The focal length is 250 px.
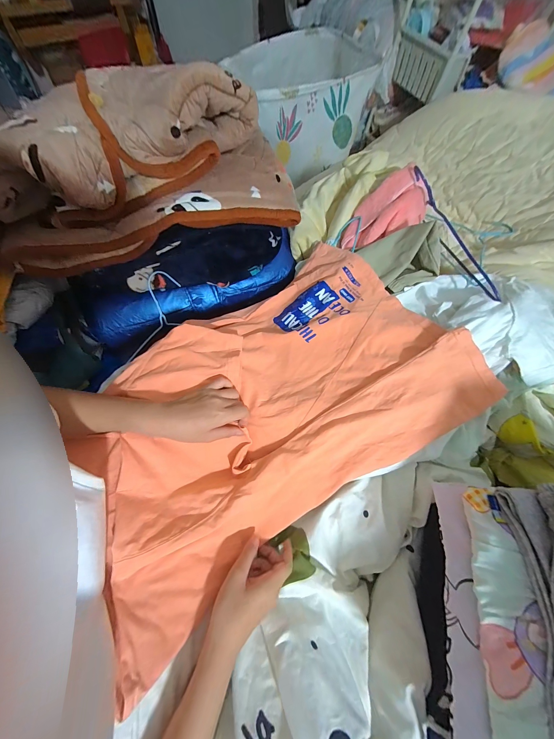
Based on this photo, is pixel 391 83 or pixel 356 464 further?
pixel 391 83

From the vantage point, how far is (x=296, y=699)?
269mm

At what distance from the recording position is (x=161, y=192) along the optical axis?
0.399m

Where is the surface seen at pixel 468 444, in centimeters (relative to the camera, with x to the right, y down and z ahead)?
(30.1, 11.9, 40.2)

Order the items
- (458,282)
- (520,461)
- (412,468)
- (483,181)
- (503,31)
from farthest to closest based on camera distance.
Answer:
(503,31) → (483,181) → (458,282) → (520,461) → (412,468)

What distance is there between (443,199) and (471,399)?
69.5 centimetres

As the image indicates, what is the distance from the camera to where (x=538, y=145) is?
67.7 cm

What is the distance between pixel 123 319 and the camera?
533 mm

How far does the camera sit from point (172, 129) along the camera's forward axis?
1.077 ft

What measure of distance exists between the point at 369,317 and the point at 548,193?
60.8 cm

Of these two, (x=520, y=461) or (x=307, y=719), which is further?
(x=520, y=461)

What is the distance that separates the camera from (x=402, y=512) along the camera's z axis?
39.1cm

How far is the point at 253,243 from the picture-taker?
1.686 ft

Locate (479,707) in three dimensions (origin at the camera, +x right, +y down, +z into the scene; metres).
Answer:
(0.182, 0.304, 0.222)

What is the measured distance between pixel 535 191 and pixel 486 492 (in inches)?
30.19

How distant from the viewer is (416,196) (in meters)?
0.529

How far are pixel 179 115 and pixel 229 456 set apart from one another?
46.2 centimetres

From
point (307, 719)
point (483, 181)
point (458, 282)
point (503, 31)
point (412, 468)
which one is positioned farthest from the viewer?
point (503, 31)

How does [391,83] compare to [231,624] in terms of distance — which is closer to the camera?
[231,624]

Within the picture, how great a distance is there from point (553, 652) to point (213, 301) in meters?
0.645

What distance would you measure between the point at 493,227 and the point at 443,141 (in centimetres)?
34.4

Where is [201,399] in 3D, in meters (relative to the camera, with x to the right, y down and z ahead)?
(-0.108, 0.044, 0.363)

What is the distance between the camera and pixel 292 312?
49.6 centimetres
